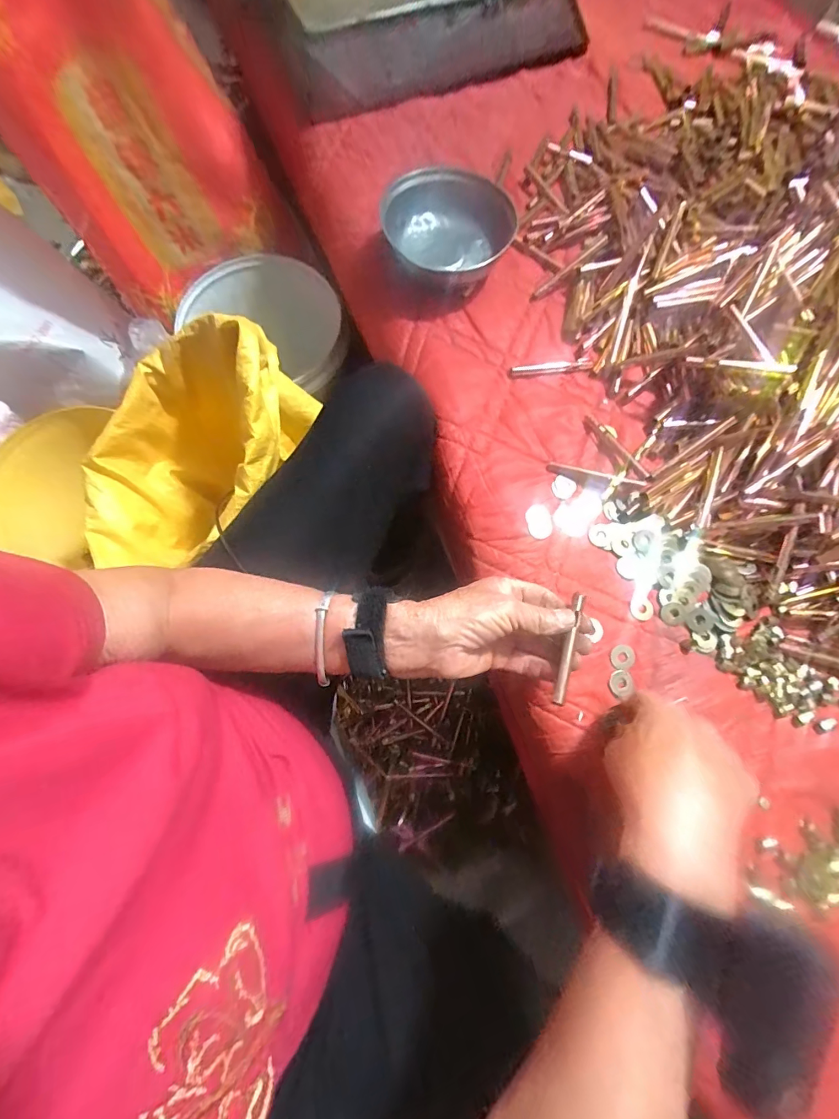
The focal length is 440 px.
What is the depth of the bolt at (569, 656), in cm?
33.3
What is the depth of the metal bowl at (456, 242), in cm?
48.7
